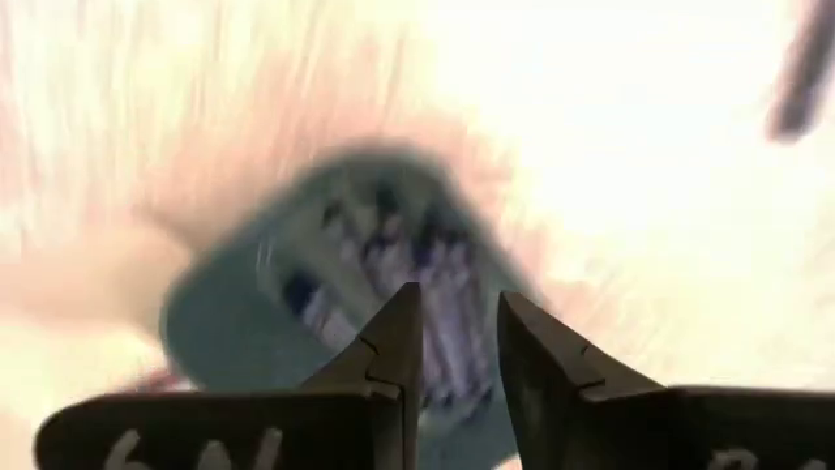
Operator: What's the depth to the blue-grey tray at x=235, y=313? Answer in centimeters. Roughly is fine.
Robot: It's about 17 cm away.
Operator: how much left or right till im lined up with the blue-grey tray at x=235, y=313
Answer in centimeters. Roughly is fine.
Robot: I'd say 9 cm to the left.
